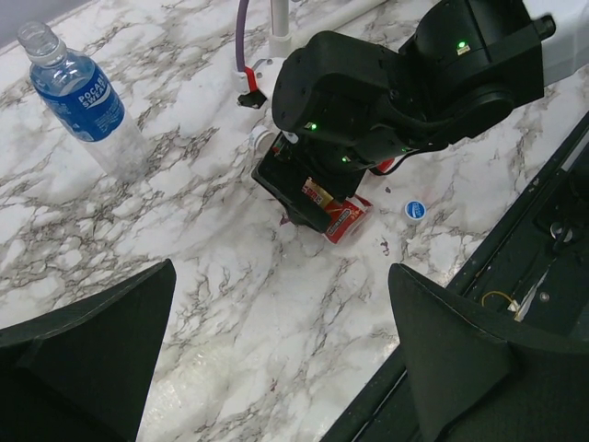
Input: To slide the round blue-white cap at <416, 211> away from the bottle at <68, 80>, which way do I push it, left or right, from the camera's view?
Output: right
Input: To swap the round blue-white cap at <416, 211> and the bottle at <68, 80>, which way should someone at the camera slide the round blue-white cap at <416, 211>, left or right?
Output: left
